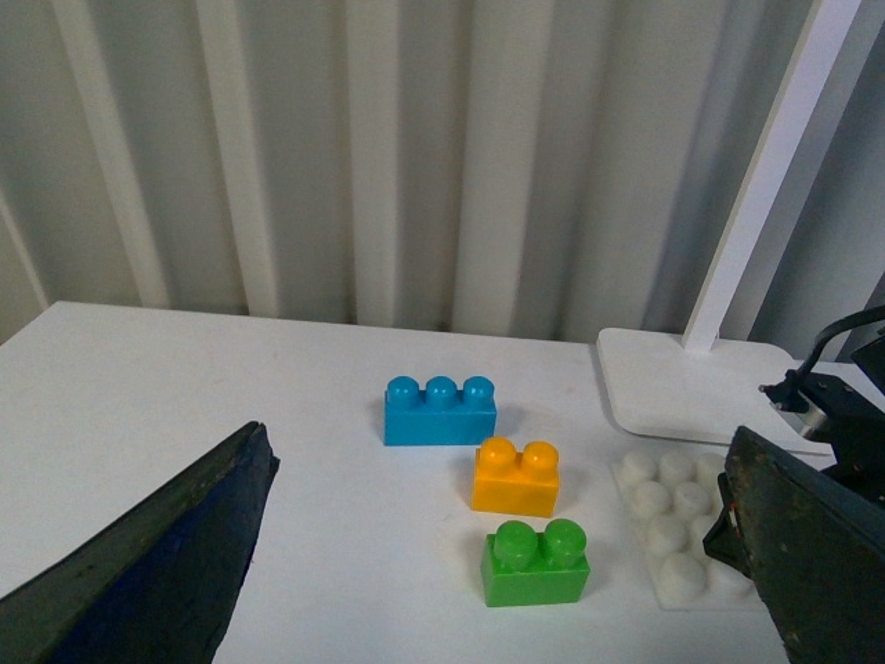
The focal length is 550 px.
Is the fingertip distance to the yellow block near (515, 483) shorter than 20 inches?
yes
